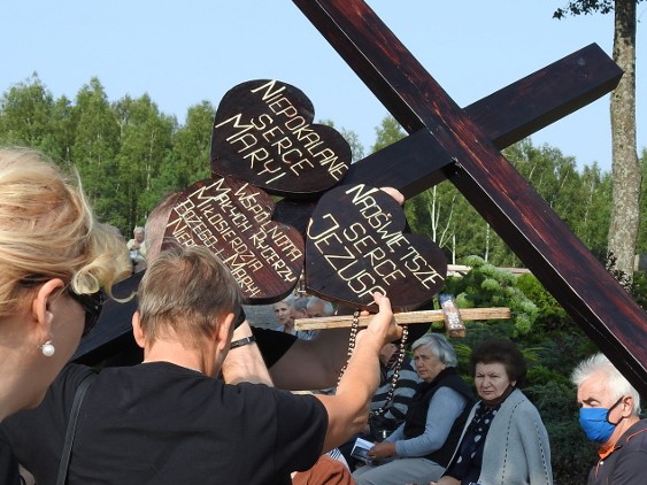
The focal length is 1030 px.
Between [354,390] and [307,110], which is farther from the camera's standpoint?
[307,110]

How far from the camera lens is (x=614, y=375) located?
3762mm

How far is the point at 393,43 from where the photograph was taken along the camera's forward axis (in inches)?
148

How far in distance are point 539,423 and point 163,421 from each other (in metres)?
2.75

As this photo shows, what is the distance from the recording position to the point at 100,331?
3.28 metres

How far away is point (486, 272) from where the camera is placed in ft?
35.8

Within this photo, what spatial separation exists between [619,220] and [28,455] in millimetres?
10785

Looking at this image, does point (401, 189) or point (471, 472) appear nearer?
point (401, 189)

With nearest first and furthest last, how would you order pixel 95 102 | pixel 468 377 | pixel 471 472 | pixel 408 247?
pixel 408 247 < pixel 471 472 < pixel 468 377 < pixel 95 102

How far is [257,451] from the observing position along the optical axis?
85.6 inches

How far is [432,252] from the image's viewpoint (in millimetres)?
3029

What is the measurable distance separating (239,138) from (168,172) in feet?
116

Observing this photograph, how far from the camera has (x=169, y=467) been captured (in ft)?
7.09

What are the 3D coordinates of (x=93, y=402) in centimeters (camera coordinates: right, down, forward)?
(-50, 35, 225)

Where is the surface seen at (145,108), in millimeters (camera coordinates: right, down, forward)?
(-7328, -5518, 42655)

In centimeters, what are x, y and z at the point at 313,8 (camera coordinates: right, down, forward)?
(-4, -87, 381)

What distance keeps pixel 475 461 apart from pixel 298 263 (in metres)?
2.00

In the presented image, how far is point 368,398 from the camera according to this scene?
2.47 meters

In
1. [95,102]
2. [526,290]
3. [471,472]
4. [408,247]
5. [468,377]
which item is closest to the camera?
[408,247]

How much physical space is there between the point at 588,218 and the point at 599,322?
131 ft

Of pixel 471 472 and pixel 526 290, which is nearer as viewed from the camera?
pixel 471 472

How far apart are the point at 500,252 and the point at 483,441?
36178 millimetres

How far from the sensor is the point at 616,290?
11.2 ft
